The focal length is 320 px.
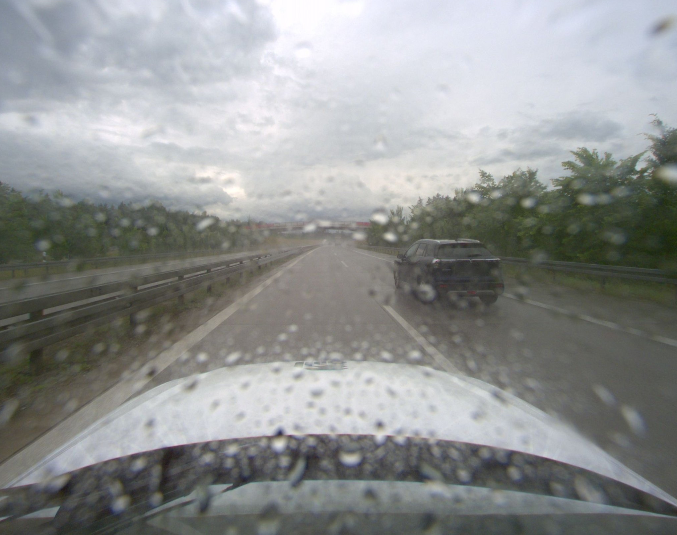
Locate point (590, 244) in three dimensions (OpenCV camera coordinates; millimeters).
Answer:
(10567, -1018, 14376)

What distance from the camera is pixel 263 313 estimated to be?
6.78 m

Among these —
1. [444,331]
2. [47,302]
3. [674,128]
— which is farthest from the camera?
[674,128]

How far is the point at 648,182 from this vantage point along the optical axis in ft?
38.4

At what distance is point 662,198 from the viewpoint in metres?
11.5

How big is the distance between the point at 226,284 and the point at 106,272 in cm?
621

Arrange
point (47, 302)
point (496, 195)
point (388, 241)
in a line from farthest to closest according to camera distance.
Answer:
point (388, 241) > point (496, 195) > point (47, 302)

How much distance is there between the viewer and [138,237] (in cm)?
3175

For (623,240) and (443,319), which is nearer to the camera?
(443,319)

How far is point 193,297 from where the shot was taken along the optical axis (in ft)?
28.5

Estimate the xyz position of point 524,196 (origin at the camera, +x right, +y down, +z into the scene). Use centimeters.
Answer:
(1053, -404, 1892)

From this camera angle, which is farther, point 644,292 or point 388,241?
point 388,241

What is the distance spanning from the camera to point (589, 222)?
613 inches

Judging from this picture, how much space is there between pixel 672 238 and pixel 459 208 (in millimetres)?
17475

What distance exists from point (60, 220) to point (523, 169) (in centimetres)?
3103

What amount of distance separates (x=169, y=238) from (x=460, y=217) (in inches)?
1318

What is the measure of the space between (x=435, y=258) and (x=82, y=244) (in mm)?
28360

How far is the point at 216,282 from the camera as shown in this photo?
12.9m

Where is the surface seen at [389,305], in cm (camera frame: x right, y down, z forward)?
(119, 87, 796)

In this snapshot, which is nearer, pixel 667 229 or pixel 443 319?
pixel 443 319

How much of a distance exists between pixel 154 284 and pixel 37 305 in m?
1.72

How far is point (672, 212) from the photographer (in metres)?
11.4

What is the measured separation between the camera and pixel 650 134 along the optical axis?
38.7 feet
